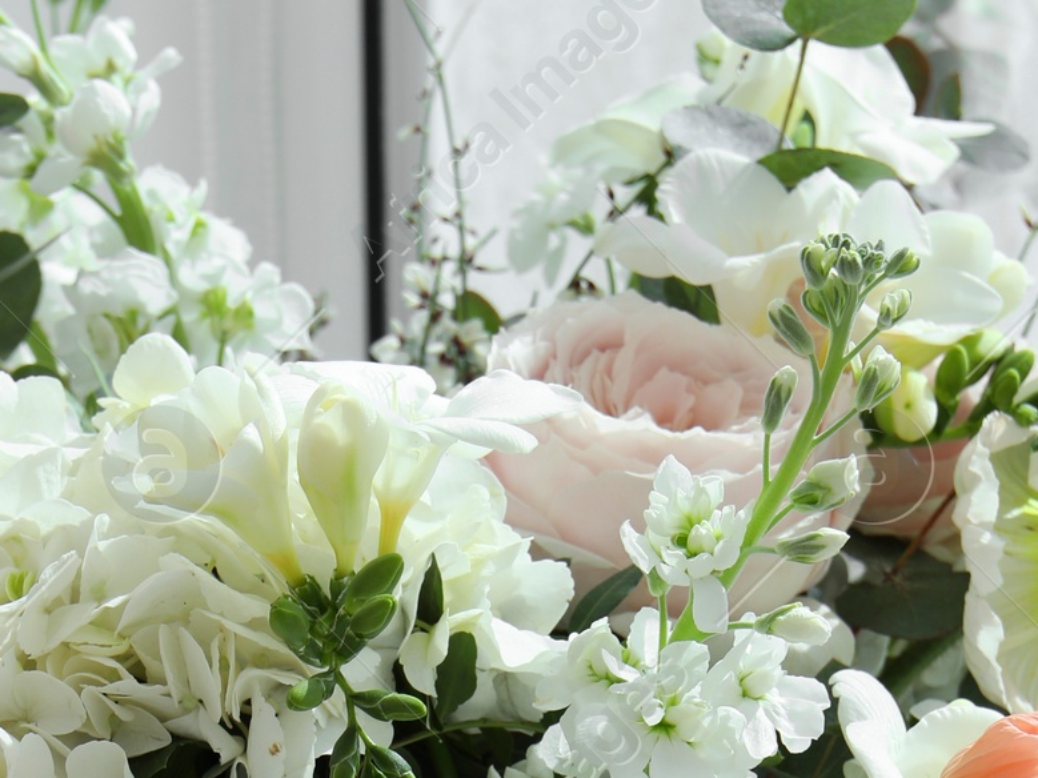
[request] Find the true width of the blush pink rose at 617,418. Use cm.
[reply] 6.0 cm
[request] Depth estimate for the blush pink rose at 617,418, please. Use cm.
[reply] 89.1 cm
